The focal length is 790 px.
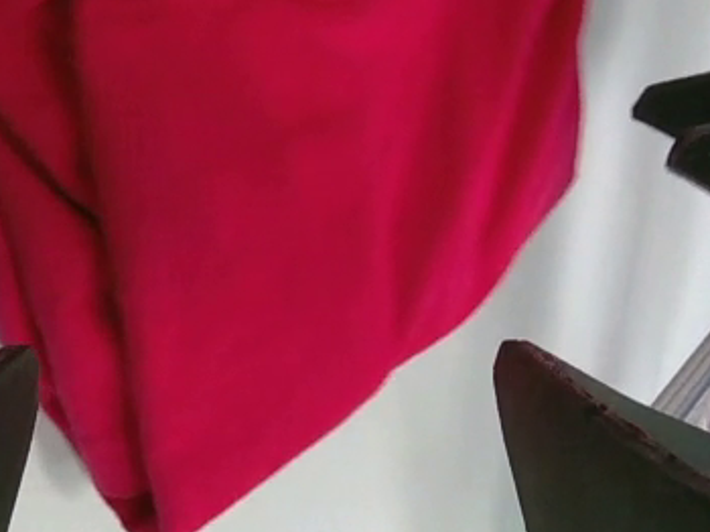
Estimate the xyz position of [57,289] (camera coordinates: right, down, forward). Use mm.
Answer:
(-59, 5, 153)

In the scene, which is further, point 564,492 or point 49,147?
point 49,147

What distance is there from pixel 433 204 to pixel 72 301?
10.4 cm

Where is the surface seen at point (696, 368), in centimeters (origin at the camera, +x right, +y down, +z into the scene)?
(28.5, 8.6, 69.6)

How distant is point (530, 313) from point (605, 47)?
0.124m

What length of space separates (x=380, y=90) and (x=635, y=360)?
0.418 m

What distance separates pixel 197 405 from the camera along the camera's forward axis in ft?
0.576

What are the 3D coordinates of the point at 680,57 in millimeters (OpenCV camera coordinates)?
(160, -103, 408)

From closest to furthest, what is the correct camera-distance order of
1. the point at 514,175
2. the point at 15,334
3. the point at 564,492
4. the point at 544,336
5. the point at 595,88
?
1. the point at 564,492
2. the point at 15,334
3. the point at 514,175
4. the point at 595,88
5. the point at 544,336

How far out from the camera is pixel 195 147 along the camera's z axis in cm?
15.5

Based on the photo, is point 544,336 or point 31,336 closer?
point 31,336

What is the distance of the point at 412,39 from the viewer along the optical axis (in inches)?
8.06

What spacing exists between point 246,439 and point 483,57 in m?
0.124

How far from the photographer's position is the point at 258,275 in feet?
0.579

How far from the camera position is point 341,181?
0.189 metres

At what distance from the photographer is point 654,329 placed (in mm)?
562

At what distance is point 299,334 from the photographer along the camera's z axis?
7.51 inches

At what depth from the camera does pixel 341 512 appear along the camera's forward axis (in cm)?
31.7

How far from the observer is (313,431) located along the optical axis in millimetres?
210

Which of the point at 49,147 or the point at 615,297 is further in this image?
the point at 615,297

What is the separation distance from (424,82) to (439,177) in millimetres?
26

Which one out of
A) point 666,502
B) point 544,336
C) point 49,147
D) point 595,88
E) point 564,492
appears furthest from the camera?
point 544,336

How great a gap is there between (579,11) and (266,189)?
131 mm
